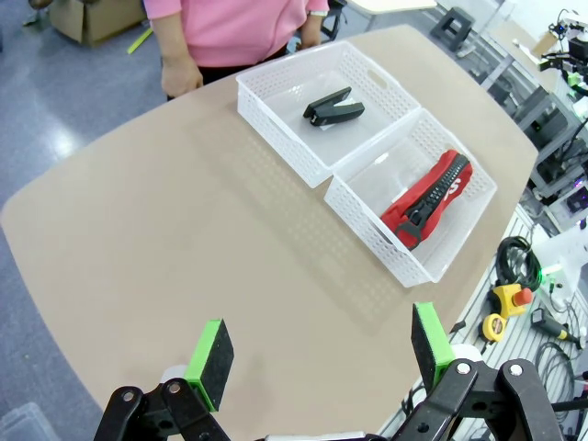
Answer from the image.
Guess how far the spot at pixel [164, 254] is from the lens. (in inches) 16.4
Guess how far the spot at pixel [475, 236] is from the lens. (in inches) 23.2
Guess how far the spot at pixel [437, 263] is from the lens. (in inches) 18.7
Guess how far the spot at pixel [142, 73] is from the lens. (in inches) 65.9
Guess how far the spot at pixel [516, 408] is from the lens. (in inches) 2.7
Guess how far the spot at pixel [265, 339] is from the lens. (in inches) 16.0
